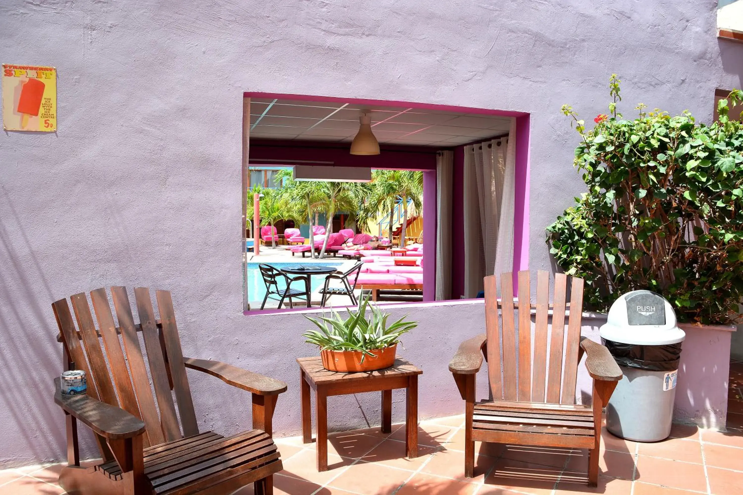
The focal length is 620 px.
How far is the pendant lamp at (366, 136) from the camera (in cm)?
585.5
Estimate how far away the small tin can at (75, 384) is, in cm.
264.5
